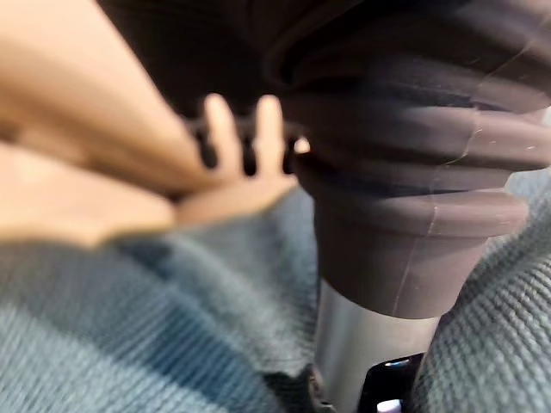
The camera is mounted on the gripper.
Operator: Which one is more in the foreground, the surface at (503, 41) or the surface at (33, 21)? Answer in JSON.
Robot: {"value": "surface at (503, 41)"}
Operator: how far away is the surface at (511, 89) from the camera in this shot
Use inches. No need to be exact. Answer in JSON.
Robot: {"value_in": 2}
Operator: what is distance of the surface at (71, 42) to the camera
Use inches. No need to be exact. Answer in JSON.
Robot: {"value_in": 6}
Operator: Distance of the surface at (287, 34) from camera < 1.1 inches? Answer in JSON.
Robot: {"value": false}
Operator: Q: distance between the surface at (511, 89) and the surface at (287, 34) in inches? No need to be exact. Answer in JSON.
Robot: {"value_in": 2}
Operator: distance from the surface at (484, 169) to the surface at (33, 21) in inches? No need to be exact. Answer in JSON.
Robot: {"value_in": 9}
